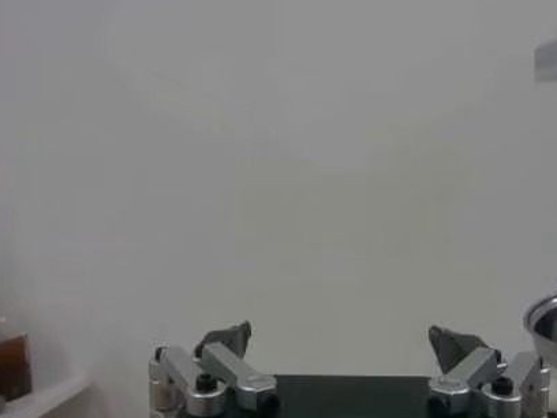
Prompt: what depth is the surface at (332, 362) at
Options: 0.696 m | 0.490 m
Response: 0.696 m

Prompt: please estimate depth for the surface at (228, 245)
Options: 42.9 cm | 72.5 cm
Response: 72.5 cm

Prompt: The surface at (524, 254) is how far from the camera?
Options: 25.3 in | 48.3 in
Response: 25.3 in

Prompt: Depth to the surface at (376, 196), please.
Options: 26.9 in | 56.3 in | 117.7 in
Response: 26.9 in

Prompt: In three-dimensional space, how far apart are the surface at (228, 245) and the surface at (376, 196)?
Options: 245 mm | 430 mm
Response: 245 mm

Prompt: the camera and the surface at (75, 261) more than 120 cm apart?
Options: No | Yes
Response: No

